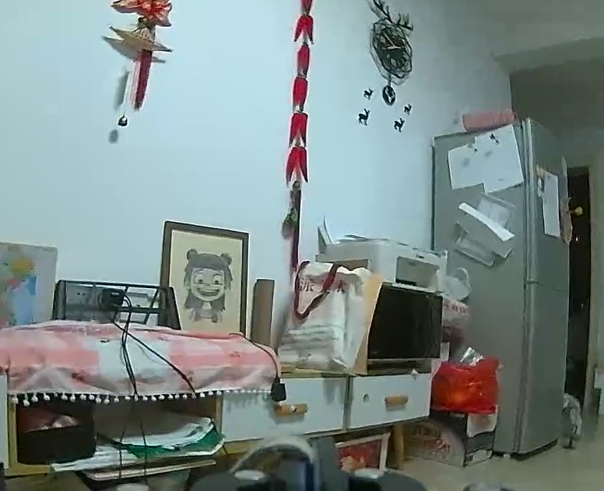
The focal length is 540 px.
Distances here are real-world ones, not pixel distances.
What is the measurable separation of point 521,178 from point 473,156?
0.925ft

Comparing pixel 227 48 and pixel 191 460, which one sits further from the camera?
pixel 227 48

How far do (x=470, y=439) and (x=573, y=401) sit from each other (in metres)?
0.903

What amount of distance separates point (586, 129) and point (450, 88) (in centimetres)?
172.8

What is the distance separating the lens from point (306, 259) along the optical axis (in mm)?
1952

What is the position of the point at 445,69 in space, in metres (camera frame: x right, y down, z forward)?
(0.772, -0.980, 2.752)

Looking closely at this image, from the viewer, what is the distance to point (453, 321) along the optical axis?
2.157m

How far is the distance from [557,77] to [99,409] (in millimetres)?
3796

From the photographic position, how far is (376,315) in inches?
66.91

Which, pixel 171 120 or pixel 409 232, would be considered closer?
pixel 171 120

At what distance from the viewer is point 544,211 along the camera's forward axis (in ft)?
7.326

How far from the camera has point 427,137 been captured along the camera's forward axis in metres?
2.563

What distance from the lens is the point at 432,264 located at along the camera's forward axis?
1.902 m

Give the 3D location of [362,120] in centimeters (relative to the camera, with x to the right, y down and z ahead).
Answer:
(25.5, -53.6, 224.2)

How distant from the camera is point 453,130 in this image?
2.752 m

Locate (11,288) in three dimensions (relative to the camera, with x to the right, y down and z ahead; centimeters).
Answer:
(-74.5, 8.9, 123.0)

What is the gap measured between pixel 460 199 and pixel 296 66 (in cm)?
99.1

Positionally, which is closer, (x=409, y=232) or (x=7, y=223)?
(x=7, y=223)

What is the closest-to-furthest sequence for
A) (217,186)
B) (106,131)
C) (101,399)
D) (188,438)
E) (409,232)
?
(101,399)
(188,438)
(106,131)
(217,186)
(409,232)

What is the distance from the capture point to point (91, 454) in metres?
1.061

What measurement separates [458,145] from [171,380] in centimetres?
183.1

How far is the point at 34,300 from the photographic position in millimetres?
1270

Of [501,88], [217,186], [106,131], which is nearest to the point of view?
[106,131]
